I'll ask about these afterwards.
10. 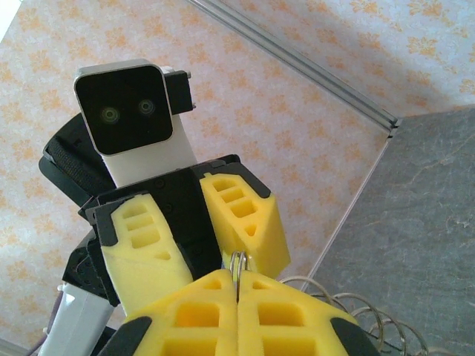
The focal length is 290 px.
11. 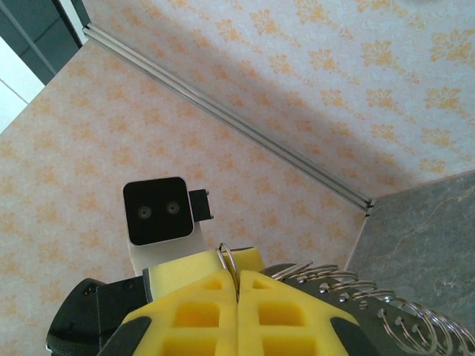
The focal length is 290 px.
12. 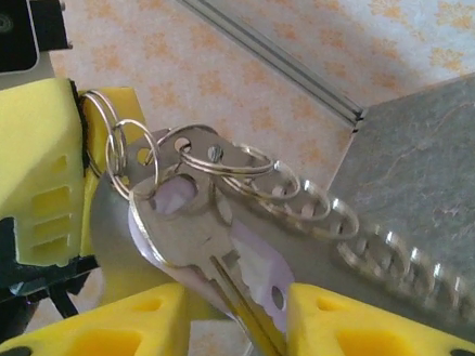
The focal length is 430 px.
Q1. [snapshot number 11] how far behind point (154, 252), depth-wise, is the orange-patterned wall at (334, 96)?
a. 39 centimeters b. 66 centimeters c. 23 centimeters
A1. a. 39 centimeters

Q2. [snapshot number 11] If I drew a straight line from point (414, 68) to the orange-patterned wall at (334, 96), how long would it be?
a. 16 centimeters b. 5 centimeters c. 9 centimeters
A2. a. 16 centimeters

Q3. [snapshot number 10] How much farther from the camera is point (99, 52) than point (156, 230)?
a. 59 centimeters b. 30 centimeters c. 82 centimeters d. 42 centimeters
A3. a. 59 centimeters

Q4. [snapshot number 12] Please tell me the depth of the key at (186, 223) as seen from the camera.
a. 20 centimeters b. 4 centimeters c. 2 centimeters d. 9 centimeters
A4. d. 9 centimeters

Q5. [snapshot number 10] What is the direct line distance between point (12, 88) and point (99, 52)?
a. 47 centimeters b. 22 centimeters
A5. b. 22 centimeters

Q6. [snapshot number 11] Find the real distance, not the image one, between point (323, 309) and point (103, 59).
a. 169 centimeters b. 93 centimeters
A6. b. 93 centimeters

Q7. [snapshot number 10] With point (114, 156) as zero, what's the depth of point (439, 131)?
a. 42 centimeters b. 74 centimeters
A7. a. 42 centimeters

